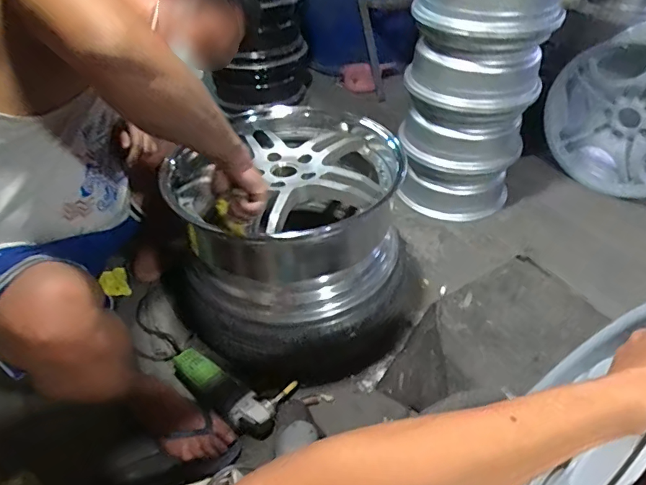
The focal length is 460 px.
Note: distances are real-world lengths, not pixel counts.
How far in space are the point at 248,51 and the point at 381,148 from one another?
977 millimetres

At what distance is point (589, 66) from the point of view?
4.530 ft

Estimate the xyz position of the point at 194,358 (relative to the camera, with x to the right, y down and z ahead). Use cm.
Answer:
(-26.7, 24.1, 94.9)

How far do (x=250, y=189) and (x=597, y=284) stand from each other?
3.031ft

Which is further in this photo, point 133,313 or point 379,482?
point 133,313

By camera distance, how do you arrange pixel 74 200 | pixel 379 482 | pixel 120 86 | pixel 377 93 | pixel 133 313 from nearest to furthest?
pixel 379 482 → pixel 120 86 → pixel 74 200 → pixel 133 313 → pixel 377 93

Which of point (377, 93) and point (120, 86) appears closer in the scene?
point (120, 86)

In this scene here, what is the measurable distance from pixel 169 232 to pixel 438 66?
0.80 meters

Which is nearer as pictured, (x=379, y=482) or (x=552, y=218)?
(x=379, y=482)

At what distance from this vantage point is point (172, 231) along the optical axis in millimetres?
1175

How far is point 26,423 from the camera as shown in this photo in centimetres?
94.1

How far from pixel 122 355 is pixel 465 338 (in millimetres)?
726

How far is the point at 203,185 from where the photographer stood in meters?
0.93

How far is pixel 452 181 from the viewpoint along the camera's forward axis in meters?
1.33

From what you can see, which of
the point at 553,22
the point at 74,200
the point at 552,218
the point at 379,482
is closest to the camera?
the point at 379,482

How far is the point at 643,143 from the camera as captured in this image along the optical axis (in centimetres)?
130.8

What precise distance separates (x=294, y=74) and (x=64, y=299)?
5.419 feet

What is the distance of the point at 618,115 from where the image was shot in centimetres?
134.6

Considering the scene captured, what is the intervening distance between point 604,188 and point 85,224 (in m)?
1.44

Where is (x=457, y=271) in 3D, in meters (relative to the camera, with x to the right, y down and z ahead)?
(0.348, 0.076, 1.188)

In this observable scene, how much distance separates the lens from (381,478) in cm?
26.9

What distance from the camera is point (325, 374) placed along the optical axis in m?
0.99

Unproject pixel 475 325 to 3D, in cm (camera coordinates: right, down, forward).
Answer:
(35.5, 19.2, 106.3)
